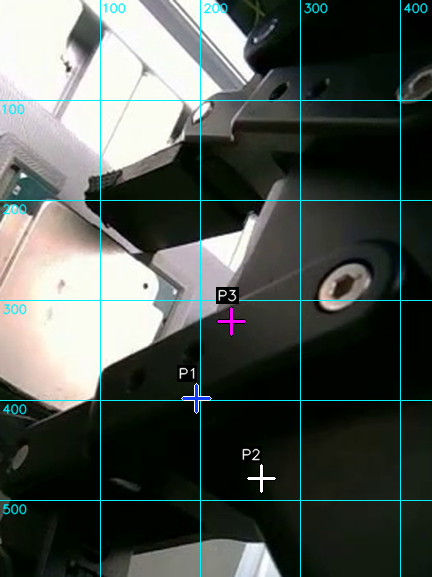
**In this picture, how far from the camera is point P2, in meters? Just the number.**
0.077

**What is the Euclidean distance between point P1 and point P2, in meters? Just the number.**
0.013

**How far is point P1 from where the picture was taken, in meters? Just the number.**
0.080

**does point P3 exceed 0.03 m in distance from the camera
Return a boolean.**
True

